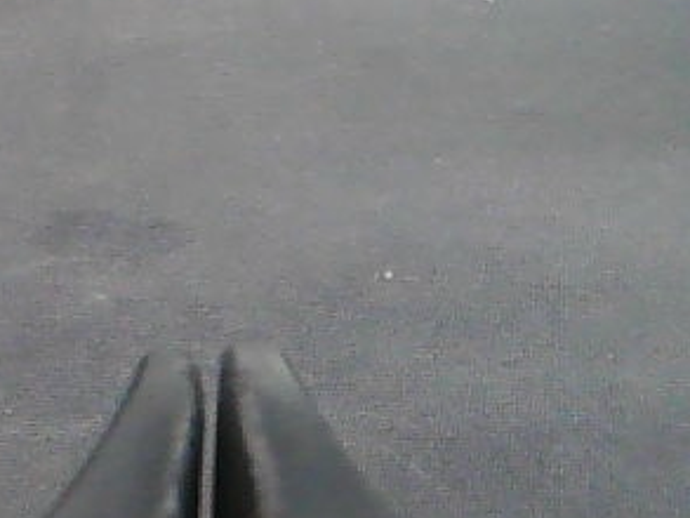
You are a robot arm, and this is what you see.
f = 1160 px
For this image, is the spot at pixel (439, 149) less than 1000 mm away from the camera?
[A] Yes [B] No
[A] Yes
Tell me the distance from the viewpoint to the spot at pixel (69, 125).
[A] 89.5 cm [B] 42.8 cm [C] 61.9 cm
[C] 61.9 cm
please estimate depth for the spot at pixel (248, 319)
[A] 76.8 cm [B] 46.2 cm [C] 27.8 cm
[B] 46.2 cm
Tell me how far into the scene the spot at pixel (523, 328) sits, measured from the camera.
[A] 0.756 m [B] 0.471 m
[B] 0.471 m
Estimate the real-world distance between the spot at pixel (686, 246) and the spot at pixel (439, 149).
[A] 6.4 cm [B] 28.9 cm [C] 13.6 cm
[C] 13.6 cm
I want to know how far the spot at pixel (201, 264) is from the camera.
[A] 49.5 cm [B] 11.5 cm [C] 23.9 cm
[A] 49.5 cm
